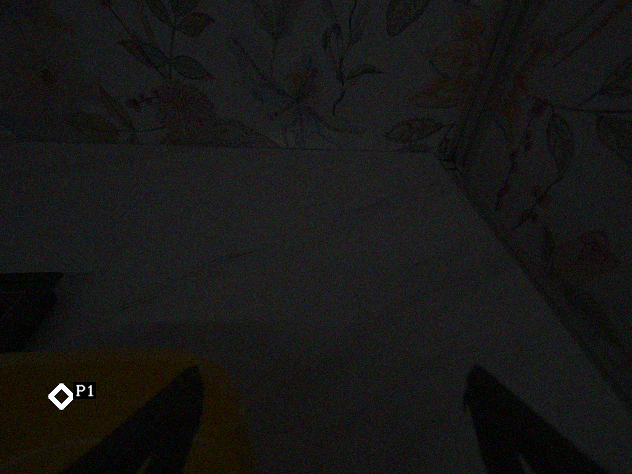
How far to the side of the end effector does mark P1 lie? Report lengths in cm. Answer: Left: 12.8 cm.
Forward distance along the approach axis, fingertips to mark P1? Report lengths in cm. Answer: 2.1 cm.
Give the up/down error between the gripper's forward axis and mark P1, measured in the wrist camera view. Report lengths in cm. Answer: Down: 3.8 cm.
